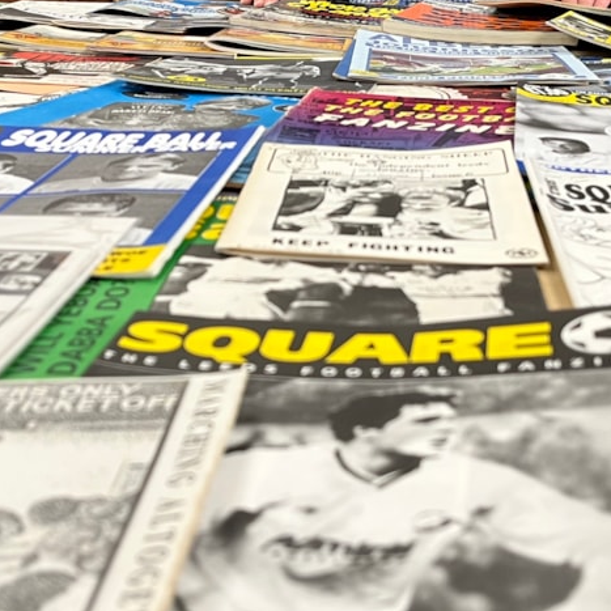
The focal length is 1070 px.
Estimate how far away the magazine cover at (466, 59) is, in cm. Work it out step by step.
Edges: (341, 59), (598, 80)
True size ≈ 24.0 cm
Size in pixels = √((598 - 341)² + (80 - 59)²) = 258 px
Distance = focal length × true size / size in pixels = 1070 × 24.0 / 258 = 99.5 cm
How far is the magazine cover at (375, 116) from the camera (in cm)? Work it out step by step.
Edges: (283, 116), (514, 127)
True size ≈ 16.6 cm
Size in pixels = √((514 - 283)² + (127 - 116)²) = 231 px
Distance = focal length × true size / size in pixels = 1070 × 16.6 / 231 = 76.9 cm
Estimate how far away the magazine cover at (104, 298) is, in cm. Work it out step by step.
Edges: (41, 378), (227, 191)
True size ≈ 10.9 cm
Size in pixels = √((227 - 41)² + (378 - 191)²) = 264 px
Distance = focal length × true size / size in pixels = 1070 × 10.9 / 264 = 44.2 cm
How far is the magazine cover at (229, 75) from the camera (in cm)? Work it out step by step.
Edges: (122, 75), (333, 80)
True size ≈ 18.5 cm
Size in pixels = √((333 - 122)² + (80 - 75)²) = 211 px
Distance = focal length × true size / size in pixels = 1070 × 18.5 / 211 = 93.8 cm
